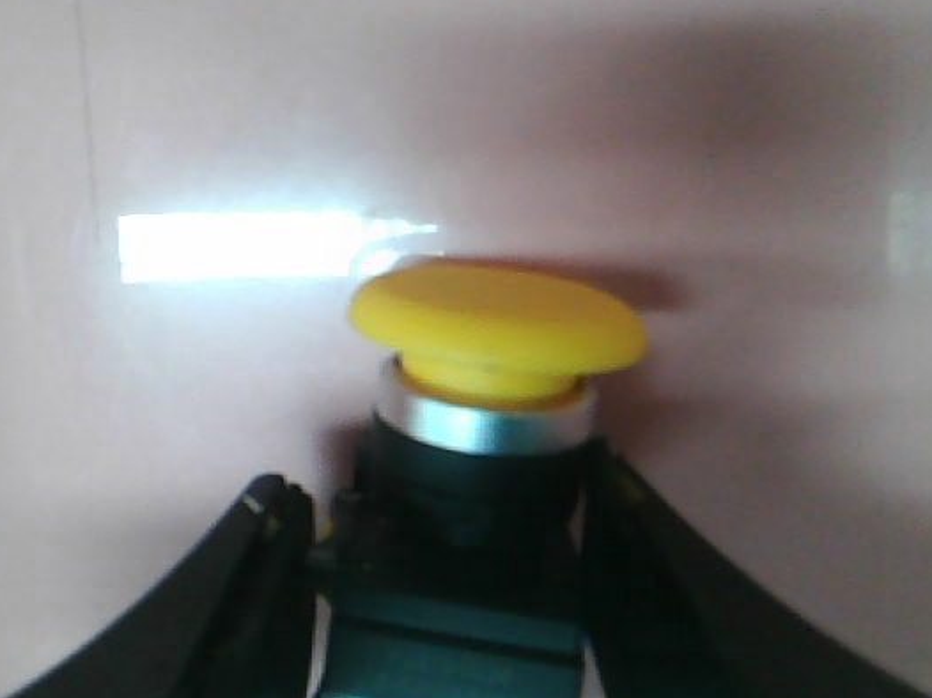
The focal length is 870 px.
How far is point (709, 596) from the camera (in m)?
0.081
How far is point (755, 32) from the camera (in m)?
0.129
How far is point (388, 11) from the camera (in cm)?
13.3
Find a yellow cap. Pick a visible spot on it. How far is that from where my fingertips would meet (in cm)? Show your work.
Where the fingertips would meet: pixel (449, 537), depth ~ 11.7 cm
Yellow cap: pixel (486, 335), depth ~ 10.2 cm
Ahead = object depth - fingertip depth = 10.2 - 11.7 = -1.5 cm
Right of the fingertips ~ 0.4 cm
Down from the fingertips ~ -2.8 cm
Total distance = sqrt(ahead**2 + right**2 + down**2) = sqrt((-1.5)**2 + 0.4**2 + (-2.8)**2) = 3.2 cm
